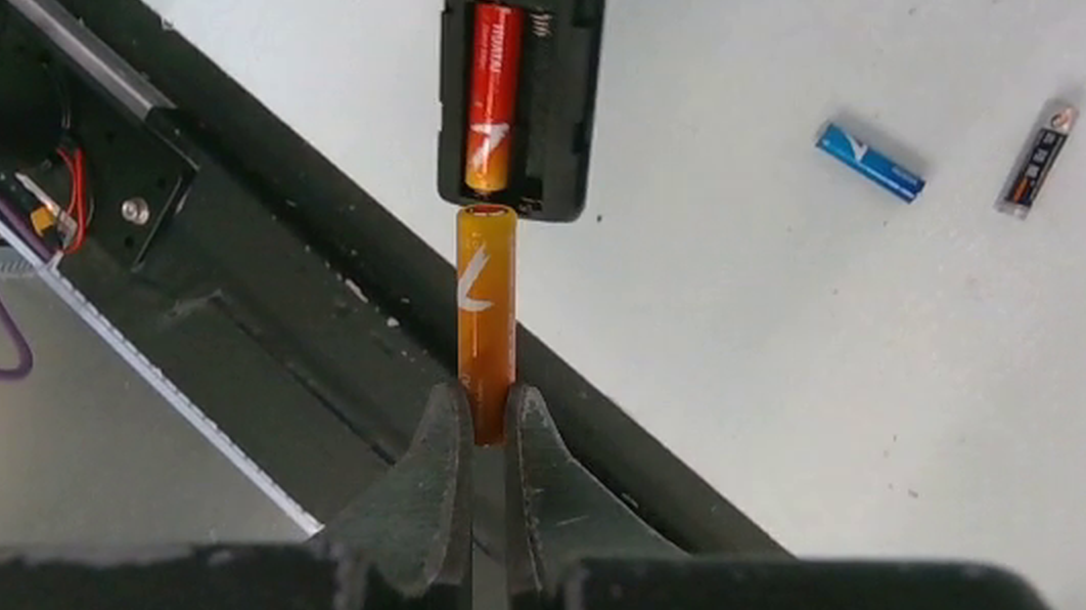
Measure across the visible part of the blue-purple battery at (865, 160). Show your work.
True span ≈ 4.3 cm
Edge pixels: (823, 134), (918, 193)
Span in the image = √((918 − 823)² + (193 − 134)²) = 112 px
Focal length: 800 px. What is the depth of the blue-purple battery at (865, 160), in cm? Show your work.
Depth = focal length × true span ÷ span in the image = 800 × 4.3 ÷ 112 = 30.7 cm
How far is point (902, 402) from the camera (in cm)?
32.8
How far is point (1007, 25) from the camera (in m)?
0.294
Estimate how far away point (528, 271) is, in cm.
37.3
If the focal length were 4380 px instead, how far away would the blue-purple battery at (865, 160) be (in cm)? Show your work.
Depth = focal length × true span ÷ span in the image = 4380 × 4.3 ÷ 112 = 168.2 cm
